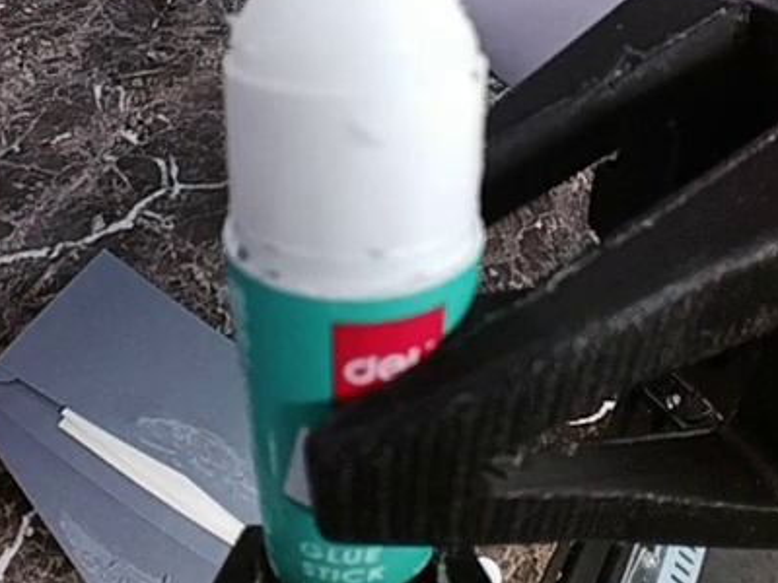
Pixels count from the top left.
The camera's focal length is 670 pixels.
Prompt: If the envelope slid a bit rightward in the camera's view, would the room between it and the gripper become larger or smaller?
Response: smaller

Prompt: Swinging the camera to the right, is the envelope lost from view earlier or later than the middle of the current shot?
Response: earlier

